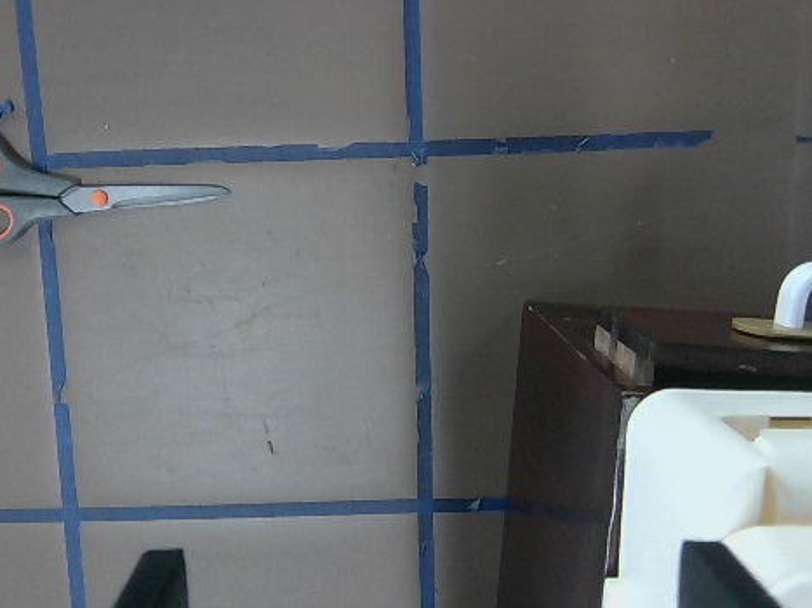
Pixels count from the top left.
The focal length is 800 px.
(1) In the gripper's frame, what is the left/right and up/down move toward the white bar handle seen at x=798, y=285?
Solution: Move 0.180 m to the right and 0.034 m up.
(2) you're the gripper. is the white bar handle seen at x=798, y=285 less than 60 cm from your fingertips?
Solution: Yes.
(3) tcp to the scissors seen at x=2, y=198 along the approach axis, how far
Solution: I'd say 0.360 m.
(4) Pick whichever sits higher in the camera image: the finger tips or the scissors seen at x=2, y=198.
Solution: In the camera image, the scissors seen at x=2, y=198 appears higher than the finger tips.
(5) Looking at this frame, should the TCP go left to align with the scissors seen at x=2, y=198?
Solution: Yes.
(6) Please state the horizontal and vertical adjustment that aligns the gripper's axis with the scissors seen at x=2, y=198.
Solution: In the gripper's frame, pointing the fingers straight at the scissors seen at x=2, y=198 calls for a shift of 0.243 m to the left and 0.071 m up.
